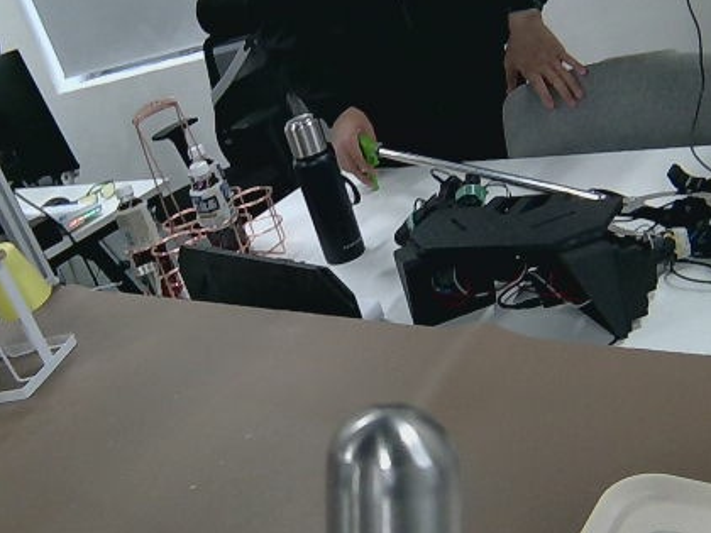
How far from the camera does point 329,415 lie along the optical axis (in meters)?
0.725

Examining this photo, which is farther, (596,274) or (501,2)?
(501,2)

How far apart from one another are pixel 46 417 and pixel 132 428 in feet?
0.496

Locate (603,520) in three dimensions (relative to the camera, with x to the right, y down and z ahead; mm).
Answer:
(160, 164, 513)

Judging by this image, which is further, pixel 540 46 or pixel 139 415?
pixel 540 46

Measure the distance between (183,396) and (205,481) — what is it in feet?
0.546

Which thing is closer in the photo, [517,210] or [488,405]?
[488,405]

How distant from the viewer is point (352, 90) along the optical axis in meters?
1.588

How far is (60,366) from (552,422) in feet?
2.203

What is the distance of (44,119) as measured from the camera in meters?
1.972

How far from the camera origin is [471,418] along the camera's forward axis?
25.93 inches

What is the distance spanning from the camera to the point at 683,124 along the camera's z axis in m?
1.308

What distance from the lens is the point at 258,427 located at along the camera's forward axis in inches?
29.28

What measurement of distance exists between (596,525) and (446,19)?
1.169 m

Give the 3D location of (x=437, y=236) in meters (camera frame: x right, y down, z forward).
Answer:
(0.101, -0.038, 0.972)

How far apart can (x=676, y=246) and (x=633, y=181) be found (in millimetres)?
290

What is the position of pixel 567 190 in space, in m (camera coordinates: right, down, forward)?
(0.266, -0.096, 0.991)

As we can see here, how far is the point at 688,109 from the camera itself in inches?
51.10

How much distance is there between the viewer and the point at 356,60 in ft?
5.118

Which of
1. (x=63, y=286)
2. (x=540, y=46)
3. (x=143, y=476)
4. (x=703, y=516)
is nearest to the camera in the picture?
(x=703, y=516)

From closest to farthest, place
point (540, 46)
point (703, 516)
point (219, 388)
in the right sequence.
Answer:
point (703, 516) → point (219, 388) → point (540, 46)

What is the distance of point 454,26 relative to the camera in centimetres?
149.5

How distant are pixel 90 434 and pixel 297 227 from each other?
0.722 meters
